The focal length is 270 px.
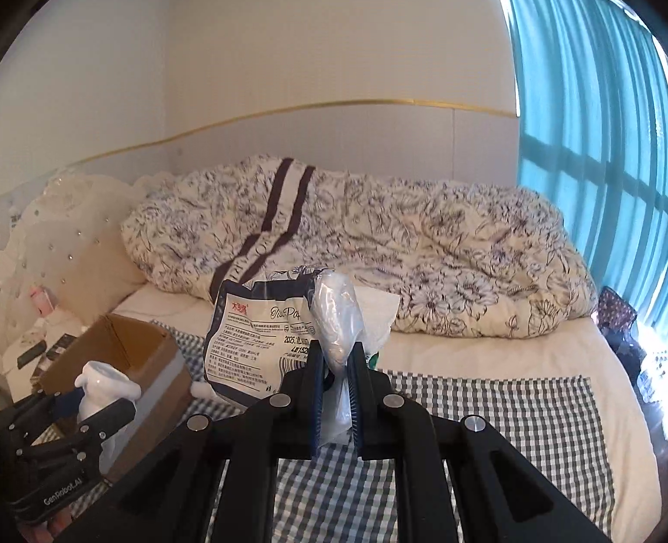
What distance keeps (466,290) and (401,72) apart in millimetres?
1023

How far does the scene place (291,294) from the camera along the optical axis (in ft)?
0.506

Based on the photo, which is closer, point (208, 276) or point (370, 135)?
point (208, 276)

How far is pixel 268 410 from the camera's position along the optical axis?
0.071 metres

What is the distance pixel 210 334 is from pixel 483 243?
668 millimetres

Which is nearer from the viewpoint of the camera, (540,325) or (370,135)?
(540,325)

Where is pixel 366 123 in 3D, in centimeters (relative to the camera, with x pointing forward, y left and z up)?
(109.3, -14.6, 67.9)

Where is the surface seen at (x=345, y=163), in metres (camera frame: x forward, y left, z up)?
(1.199, -0.055, 0.513)

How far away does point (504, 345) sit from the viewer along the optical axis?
0.472 m

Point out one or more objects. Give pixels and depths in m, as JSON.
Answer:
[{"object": "tissue pack", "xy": [257, 339], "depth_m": 0.152}]

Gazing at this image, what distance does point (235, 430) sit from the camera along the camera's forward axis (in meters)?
0.068

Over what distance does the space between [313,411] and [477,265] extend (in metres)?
0.638

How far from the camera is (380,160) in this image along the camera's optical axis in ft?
3.776

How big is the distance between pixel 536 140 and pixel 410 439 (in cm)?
146.6

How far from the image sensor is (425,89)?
3.106ft

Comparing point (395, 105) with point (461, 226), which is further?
point (395, 105)

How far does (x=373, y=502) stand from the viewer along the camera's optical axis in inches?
9.76

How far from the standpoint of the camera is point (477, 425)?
62 millimetres
